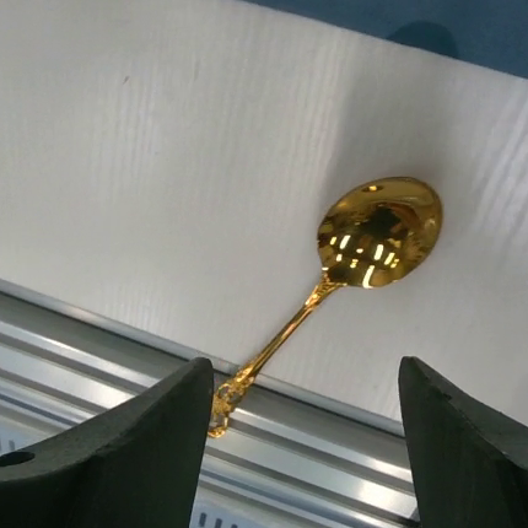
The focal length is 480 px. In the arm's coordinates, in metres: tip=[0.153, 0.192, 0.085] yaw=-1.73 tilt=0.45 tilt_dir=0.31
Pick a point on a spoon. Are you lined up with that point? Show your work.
Spoon: at (378, 233)
Spot straight below the gripper: (337, 281)
Gap right in the image ≈ 0.016 m
Gap up in the image ≈ 0.024 m
Image right, in the arm's axes = (cos(yaw), sin(yaw)) = (cos(-1.73), sin(-1.73)) = (-0.159, -0.987)
Image up, in the arm's axes = (-sin(yaw), cos(yaw)) = (0.987, -0.159)
Move = gap right × image right + gap up × image up = 0.016 × (-0.159, -0.987) + 0.024 × (0.987, -0.159) = (0.021, -0.020) m
New position = tip + move = (0.153, 0.192) + (0.021, -0.020) = (0.174, 0.172) m
Distance to move = √(0.021² + (-0.020)²) = 0.029 m
Lined up (within 0.02 m)? 0.029 ≥ 0.02, so no
